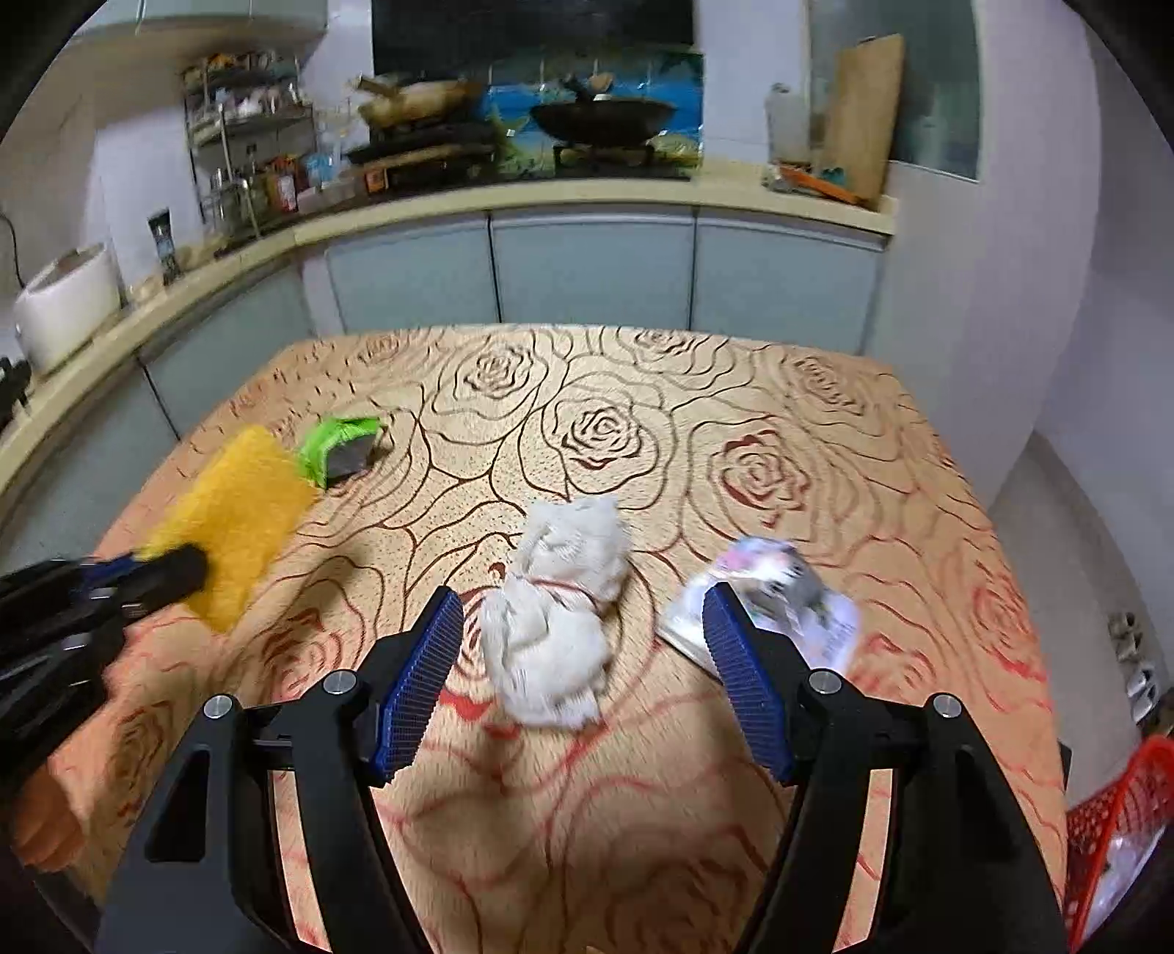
- How wide do my fingers need to spread to hold the crumpled white tissue at (562, 624)? (Unit: m)
= 0.042
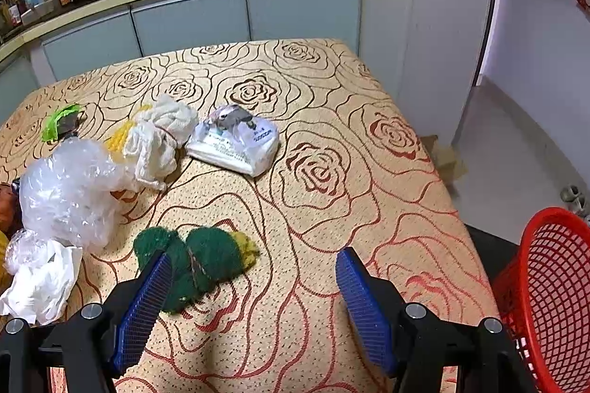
- How wide do my fingers need to spread to hold the wet-wipe pack at (238, 145)? (Unit: m)
= 0.071
